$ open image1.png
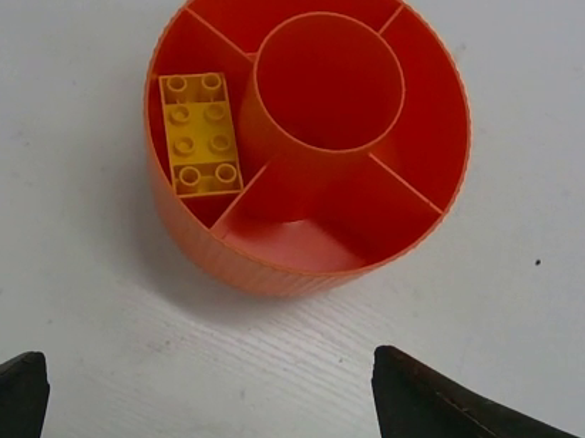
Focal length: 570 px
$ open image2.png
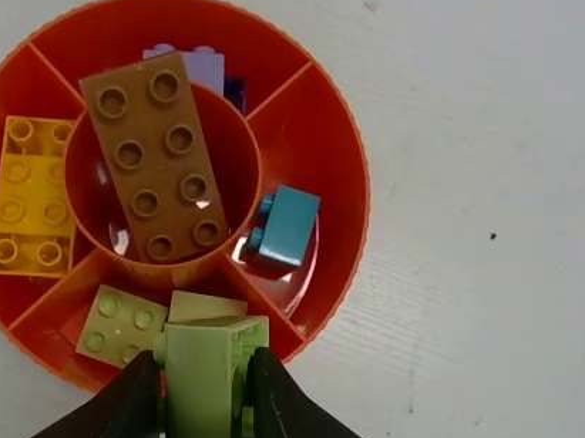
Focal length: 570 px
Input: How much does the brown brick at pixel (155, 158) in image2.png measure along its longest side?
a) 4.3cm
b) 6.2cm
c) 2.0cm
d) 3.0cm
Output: b)
